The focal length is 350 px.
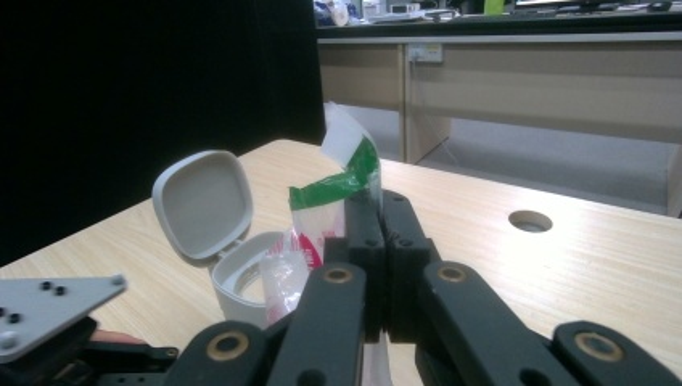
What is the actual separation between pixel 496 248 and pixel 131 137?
992mm

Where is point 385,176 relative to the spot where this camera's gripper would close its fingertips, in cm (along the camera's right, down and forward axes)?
(6.6, -3.5, 47.2)

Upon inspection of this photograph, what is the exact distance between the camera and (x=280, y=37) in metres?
1.358

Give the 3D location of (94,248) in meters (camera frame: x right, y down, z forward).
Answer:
(-0.341, 0.077, 0.482)

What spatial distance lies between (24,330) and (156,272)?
0.953ft

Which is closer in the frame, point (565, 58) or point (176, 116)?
point (176, 116)

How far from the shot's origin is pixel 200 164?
0.252 m

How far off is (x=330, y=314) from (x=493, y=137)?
249.5 cm

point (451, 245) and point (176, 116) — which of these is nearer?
point (451, 245)

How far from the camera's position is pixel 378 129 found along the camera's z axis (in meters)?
2.382

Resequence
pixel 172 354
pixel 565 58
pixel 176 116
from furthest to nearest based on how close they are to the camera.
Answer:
pixel 565 58
pixel 176 116
pixel 172 354

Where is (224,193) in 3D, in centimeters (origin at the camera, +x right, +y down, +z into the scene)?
(-9.3, 0.1, 28.1)

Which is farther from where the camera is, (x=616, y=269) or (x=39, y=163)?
(x=39, y=163)

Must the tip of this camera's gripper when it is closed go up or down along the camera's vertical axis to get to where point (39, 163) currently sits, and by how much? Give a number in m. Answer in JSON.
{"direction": "up", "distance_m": 0.078}

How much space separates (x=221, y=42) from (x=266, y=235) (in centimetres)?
107.5

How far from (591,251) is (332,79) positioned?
72.44 inches

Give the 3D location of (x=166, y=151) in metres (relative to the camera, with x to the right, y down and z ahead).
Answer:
(-0.536, -0.127, 1.076)

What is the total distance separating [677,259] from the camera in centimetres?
36.0

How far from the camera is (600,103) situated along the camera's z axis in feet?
4.537

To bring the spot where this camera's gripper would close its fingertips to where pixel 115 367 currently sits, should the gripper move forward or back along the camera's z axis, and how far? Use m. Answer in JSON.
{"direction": "forward", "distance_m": 0.088}

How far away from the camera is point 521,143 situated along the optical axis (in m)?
2.184

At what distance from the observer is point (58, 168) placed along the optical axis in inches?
34.00

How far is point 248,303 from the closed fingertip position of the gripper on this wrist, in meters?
0.149

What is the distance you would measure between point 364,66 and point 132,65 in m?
1.192

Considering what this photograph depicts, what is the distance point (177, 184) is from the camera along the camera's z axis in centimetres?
24.0

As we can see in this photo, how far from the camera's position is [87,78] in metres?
0.876

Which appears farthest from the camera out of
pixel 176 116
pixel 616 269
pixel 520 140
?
pixel 520 140
